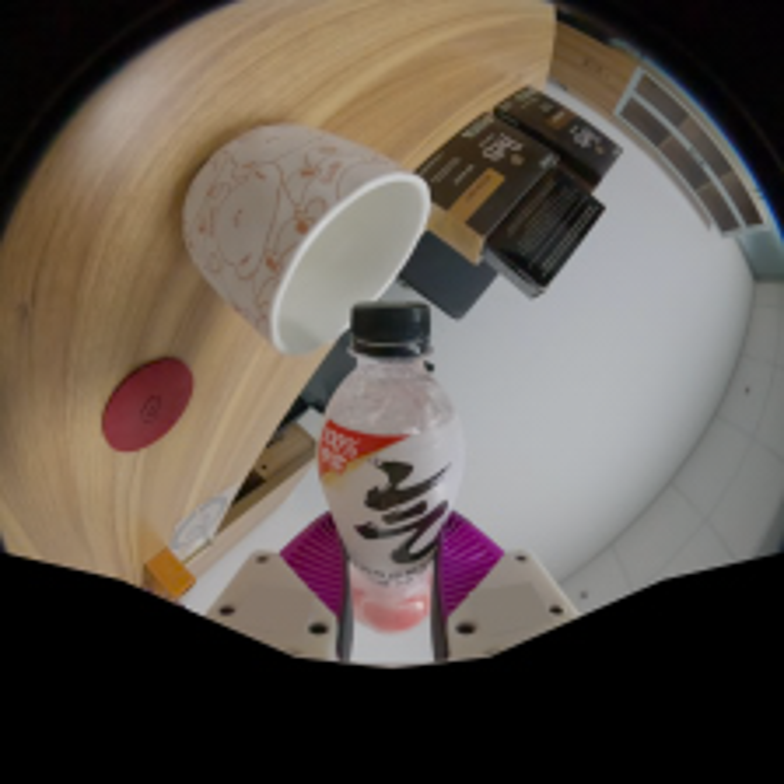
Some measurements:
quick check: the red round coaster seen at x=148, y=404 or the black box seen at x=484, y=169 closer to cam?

the red round coaster

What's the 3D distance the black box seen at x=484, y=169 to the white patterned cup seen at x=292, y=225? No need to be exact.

0.26 meters

